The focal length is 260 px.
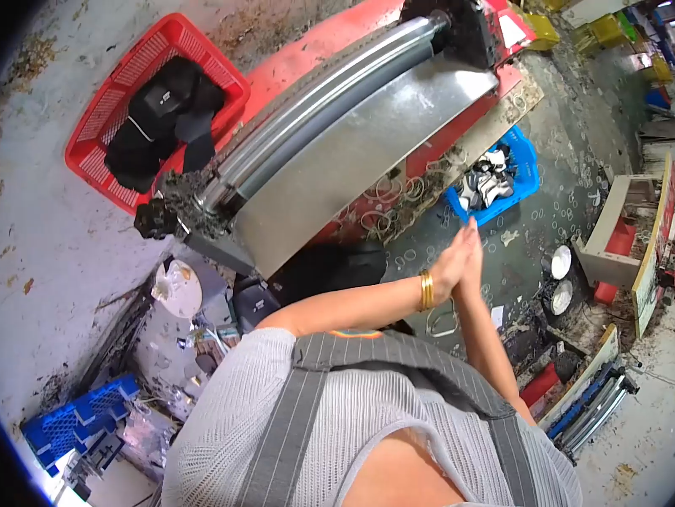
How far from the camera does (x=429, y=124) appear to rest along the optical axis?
32.4 centimetres

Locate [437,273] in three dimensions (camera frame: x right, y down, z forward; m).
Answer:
(0.133, 0.027, 0.329)

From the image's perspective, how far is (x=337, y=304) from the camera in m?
0.308

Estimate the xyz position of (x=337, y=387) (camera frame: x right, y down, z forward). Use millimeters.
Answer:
(-2, 102, 180)

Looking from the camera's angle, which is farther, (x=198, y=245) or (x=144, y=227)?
(x=198, y=245)

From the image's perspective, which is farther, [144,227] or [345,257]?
[345,257]

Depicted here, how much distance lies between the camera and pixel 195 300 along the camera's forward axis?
99.2 centimetres

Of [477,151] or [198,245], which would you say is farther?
[477,151]

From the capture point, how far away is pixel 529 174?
1019 millimetres

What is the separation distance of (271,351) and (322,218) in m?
0.196

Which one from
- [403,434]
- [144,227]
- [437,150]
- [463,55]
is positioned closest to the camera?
[403,434]

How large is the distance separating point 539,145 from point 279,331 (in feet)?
6.073

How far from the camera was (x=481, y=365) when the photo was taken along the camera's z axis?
1.067 feet

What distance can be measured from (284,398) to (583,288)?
237.7cm

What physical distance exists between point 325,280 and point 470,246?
29.1 cm

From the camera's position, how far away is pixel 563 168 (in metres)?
1.253

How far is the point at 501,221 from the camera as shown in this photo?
4.184ft

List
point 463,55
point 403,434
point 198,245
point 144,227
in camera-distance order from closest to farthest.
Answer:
point 403,434
point 144,227
point 198,245
point 463,55

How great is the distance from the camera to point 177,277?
0.983 metres

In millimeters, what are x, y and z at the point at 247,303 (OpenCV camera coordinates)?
(-194, 107, 529)

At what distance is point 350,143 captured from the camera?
332 millimetres

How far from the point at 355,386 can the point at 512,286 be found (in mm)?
1642

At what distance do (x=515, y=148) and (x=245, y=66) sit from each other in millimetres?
1344
